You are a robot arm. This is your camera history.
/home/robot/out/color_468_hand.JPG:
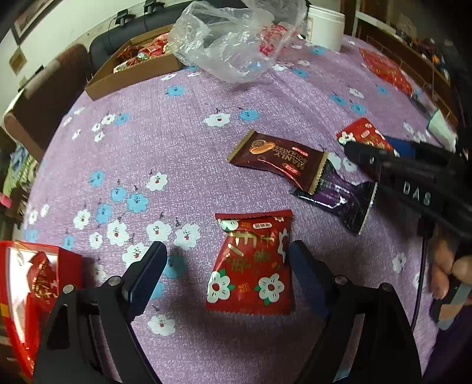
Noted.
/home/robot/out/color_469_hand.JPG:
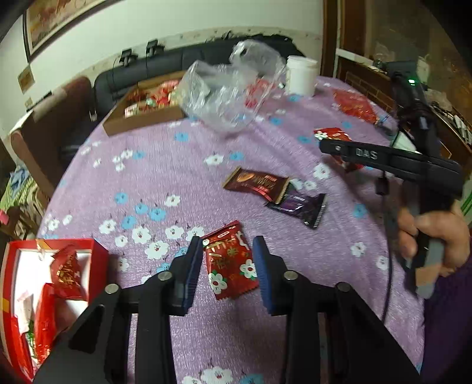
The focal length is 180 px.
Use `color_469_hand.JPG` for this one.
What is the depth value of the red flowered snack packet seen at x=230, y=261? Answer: 155 mm.
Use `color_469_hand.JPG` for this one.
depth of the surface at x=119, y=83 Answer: 1060 mm.
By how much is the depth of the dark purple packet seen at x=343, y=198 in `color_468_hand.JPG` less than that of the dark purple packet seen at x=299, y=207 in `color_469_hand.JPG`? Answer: 73 mm.
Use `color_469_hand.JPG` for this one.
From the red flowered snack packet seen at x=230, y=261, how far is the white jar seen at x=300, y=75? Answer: 451 mm.
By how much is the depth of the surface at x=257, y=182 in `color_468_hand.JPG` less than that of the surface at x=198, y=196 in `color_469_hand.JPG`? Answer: 80 mm.
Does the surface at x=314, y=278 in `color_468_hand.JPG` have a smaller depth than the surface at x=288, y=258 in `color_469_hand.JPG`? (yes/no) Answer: Yes.
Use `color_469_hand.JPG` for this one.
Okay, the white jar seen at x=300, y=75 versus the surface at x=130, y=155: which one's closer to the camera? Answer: The surface at x=130, y=155.
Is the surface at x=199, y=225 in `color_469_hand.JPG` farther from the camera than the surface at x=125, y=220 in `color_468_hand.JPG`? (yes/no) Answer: Yes.
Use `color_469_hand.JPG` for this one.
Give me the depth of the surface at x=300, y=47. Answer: 1205 mm.
